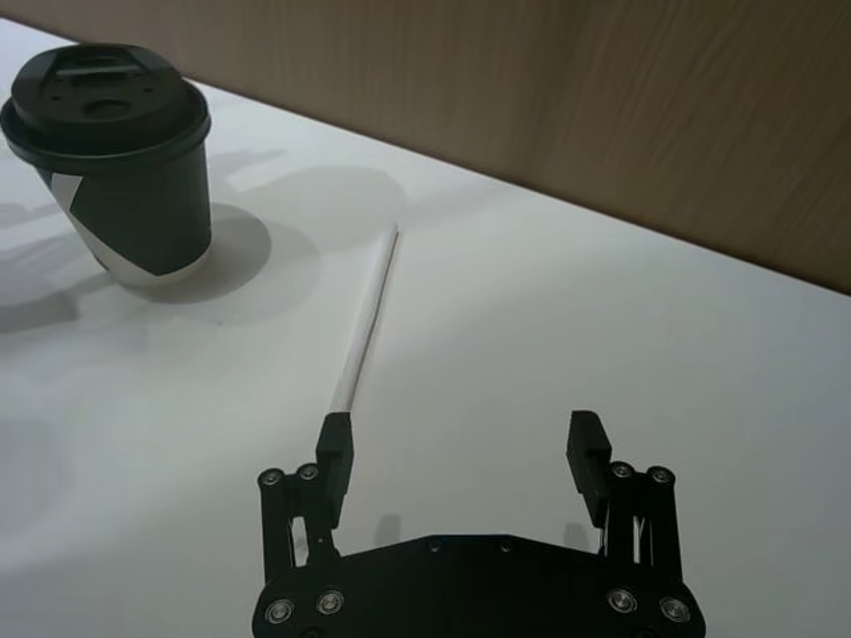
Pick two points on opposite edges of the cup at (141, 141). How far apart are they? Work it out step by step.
Physical size ~ 8.6 cm
Edges: (60, 205), (201, 95)
Size in pixels = sqrt((201 - 60)**2 + (205 - 95)**2) = 179 px
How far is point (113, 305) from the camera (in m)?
0.291
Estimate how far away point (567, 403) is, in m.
0.295
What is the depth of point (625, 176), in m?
0.385
